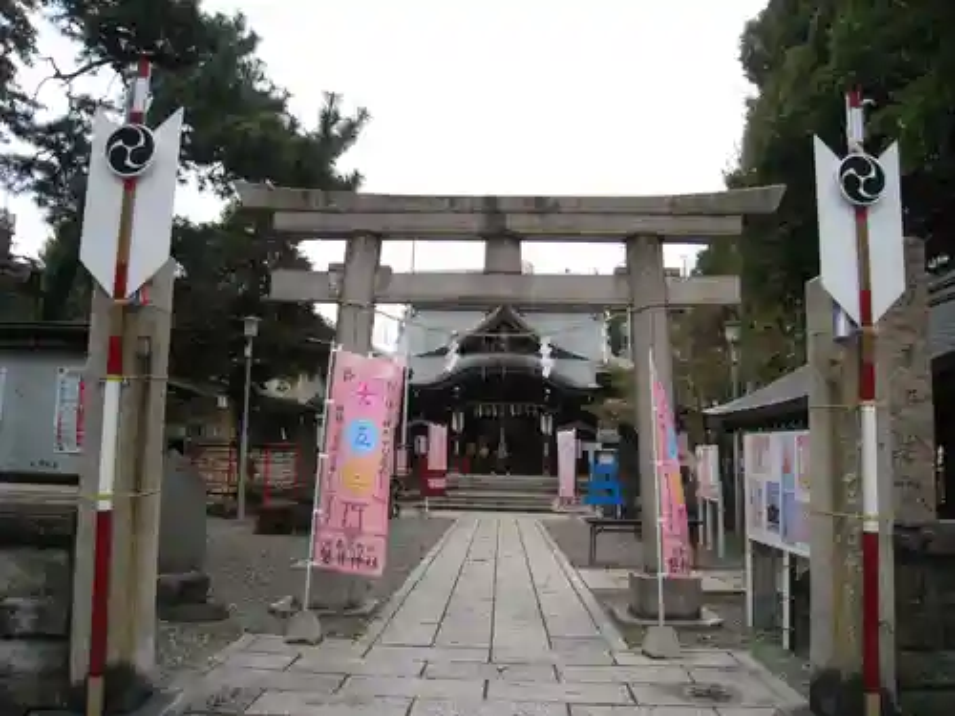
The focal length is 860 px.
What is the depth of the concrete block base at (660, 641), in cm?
702.9
